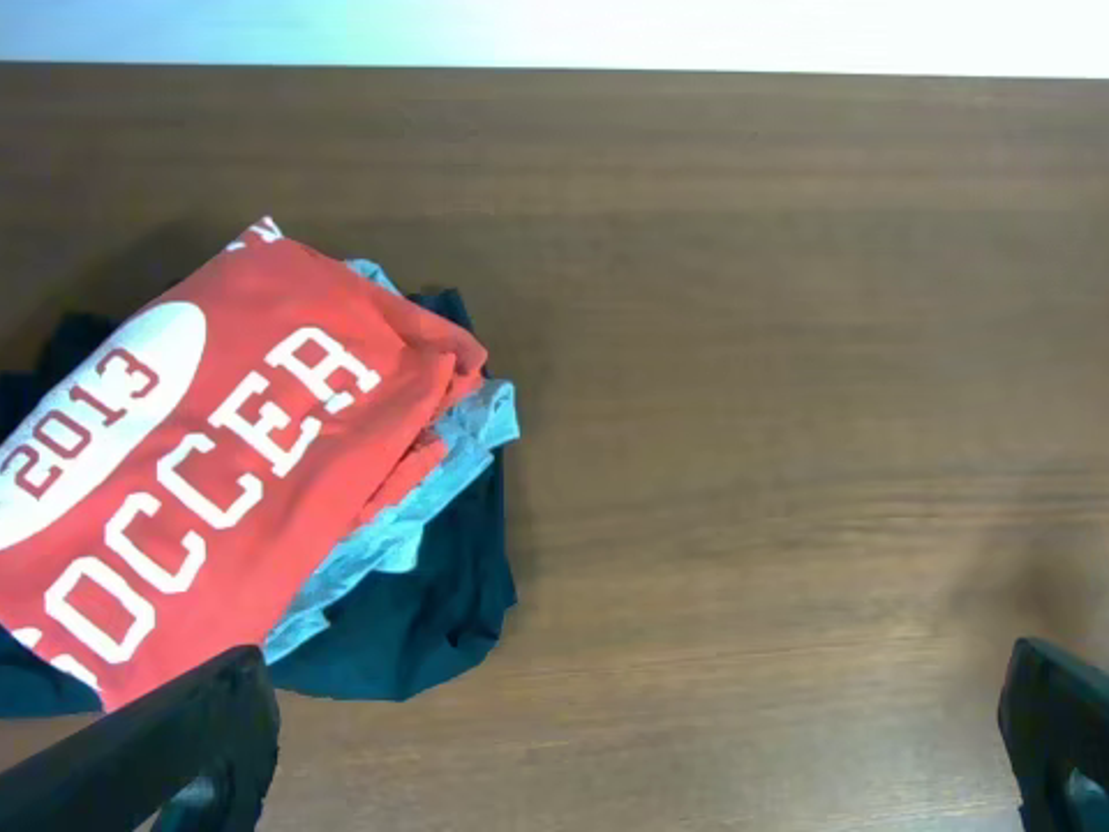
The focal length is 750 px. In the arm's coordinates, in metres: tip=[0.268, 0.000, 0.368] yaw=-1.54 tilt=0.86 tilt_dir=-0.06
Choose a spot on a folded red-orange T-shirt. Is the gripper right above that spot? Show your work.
Folded red-orange T-shirt: at (179, 484)
Going straight down, the gripper lands at: (568, 723)
Offset right in the image ≈ -0.194 m
Offset up in the image ≈ 0.102 m
Image right, in the arm's axes = (cos(yaw), sin(yaw)) = (cos(-1.54), sin(-1.54)) = (0.031, -1.000)
Image up, in the arm's axes = (-sin(yaw), cos(yaw)) = (1.000, 0.031)
Move = offset right · image right + offset up · image up = -0.194 · (0.031, -1.000) + 0.102 · (1.000, 0.031) = (0.096, 0.197) m
Goal = tip + move = (0.268, 0.000) + (0.096, 0.197) = (0.364, 0.197) m
Length of the move = √(0.096² + 0.197²) = 0.219 m
Lined up (within 0.02 m)? 0.219 ≥ 0.02, so no
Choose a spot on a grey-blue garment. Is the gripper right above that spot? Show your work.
Grey-blue garment: at (456, 454)
Going straight down, the gripper lands at: (568, 723)
Offset right in the image ≈ -0.073 m
Offset up in the image ≈ 0.144 m
Image right, in the arm's axes = (cos(yaw), sin(yaw)) = (cos(-1.54), sin(-1.54)) = (0.031, -1.000)
Image up, in the arm's axes = (-sin(yaw), cos(yaw)) = (1.000, 0.031)
Move = offset right · image right + offset up · image up = -0.073 · (0.031, -1.000) + 0.144 · (1.000, 0.031) = (0.142, 0.077) m
Goal = tip + move = (0.268, 0.000) + (0.142, 0.077) = (0.410, 0.077) m
Length of the move = √(0.142² + 0.077²) = 0.162 m
Lined up (within 0.02 m)? 0.162 ≥ 0.02, so no
